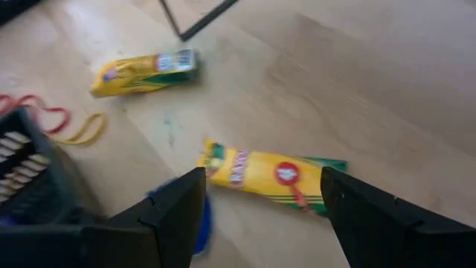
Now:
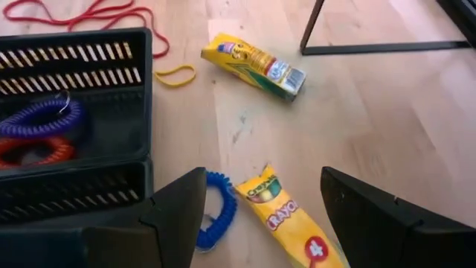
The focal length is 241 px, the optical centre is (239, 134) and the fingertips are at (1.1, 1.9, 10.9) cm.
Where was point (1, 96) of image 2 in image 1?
out of view
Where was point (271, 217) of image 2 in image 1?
[232, 177]
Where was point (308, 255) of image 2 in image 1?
[283, 183]
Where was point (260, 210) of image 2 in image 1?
[219, 178]
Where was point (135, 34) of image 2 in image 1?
[10, 122]
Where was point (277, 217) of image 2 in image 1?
[236, 173]
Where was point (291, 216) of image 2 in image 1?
[248, 163]
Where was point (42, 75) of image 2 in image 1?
out of view
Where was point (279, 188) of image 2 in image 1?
[222, 149]
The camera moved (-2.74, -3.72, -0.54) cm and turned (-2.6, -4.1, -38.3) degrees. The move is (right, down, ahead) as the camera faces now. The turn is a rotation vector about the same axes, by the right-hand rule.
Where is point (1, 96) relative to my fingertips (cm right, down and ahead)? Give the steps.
Same point in image 1: out of view, so can't triangulate
Depth by eye ≈ 20.4 cm
Right of the camera ≈ -20.3 cm
Down from the camera ≈ -3.3 cm
From the fingertips = (right, down, depth) − fingertips = (-20.3, -3.3, 20.4) − (1.1, 1.9, 10.9) = (-21.4, -5.2, 9.5) cm
Between the fingers? no
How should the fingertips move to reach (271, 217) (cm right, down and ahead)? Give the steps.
Same point in image 1: (232, 177)
Lens distortion: small
With the camera's turn undone = (232, 177) rotated by (2.6, 4.1, 38.3) degrees = (227, 159)
Disparity in y = 159 − 217 = -58 px
Pixels from centre = 159 − 134 = 25 px
Depth = (focal length × move down − pixels from centre × move ahead) ÷ disparity = (241 × (-3.72) − 25 × (-0.54)) ÷ (-58) = (-896.52 − (-13.5)) ÷ (-58) = -883.02 ÷ (-58) = 15.2 cm
Right of the camera = (x − centre x) × depth ÷ focal length = (271 − 239) × 15.2 ÷ 241 = 2.0 cm
Down from the camera = (y − centre y) × depth ÷ focal length = (217 − 134) × 15.2 ÷ 241 = 5.2 cm
From the fingertips = (right, down, depth) − fingertips = (2.0, 5.2, 15.2) − (1.1, 1.9, 10.9) = (0.9, 3.3, 4.3) cm
Between the fingers? no
